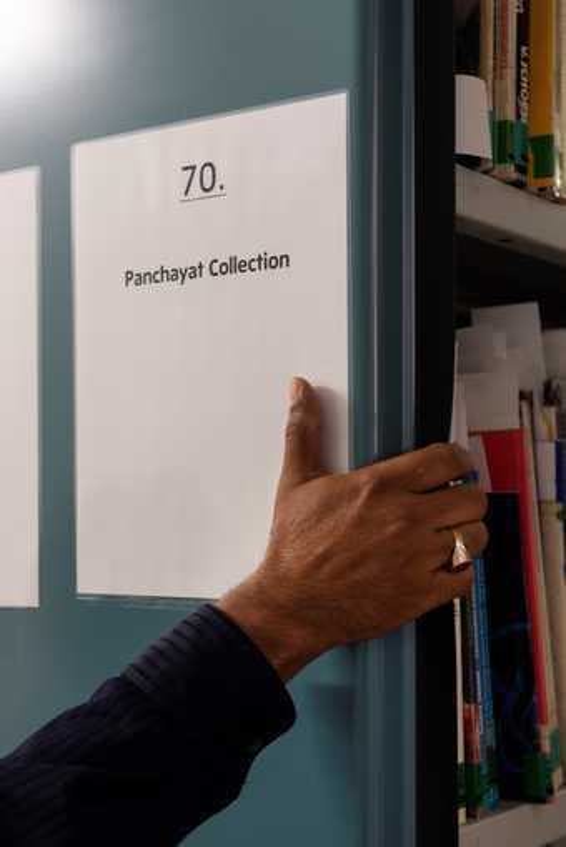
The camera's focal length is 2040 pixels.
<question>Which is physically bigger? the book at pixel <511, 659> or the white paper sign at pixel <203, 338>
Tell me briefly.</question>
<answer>Larger one: the white paper sign.</answer>
